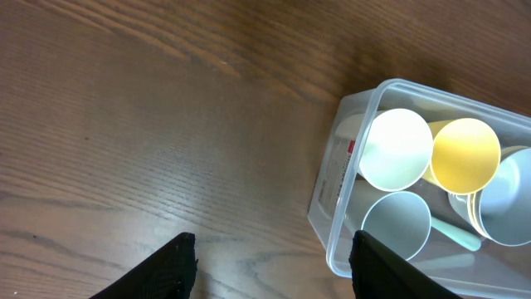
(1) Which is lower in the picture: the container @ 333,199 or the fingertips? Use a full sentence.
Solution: The fingertips are lower in the picture.
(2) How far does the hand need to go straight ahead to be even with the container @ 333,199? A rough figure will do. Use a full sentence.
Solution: Only counting the approach direction, the container @ 333,199 is forward of the fingertip plane by 14 cm.
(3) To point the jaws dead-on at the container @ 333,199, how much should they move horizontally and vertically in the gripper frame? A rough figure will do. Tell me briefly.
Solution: The gripper should go 6 cm right and 9 cm down.
